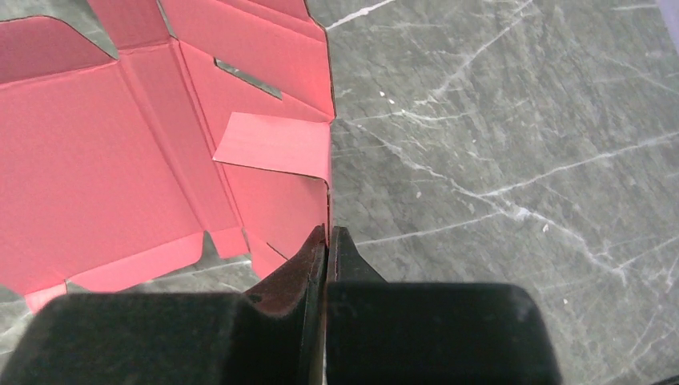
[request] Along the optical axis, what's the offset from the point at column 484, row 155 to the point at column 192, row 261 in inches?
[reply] -2.7
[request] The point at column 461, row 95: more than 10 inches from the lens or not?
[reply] yes
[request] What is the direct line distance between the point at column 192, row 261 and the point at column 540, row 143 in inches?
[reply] 13.1
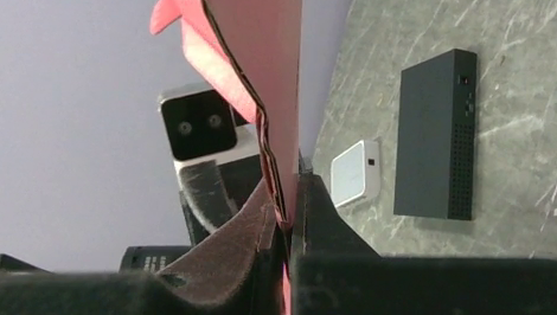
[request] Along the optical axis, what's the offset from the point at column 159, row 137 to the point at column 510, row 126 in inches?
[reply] -16.1
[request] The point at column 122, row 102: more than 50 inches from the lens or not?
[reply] no
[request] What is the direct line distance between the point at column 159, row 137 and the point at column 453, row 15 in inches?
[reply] 19.6
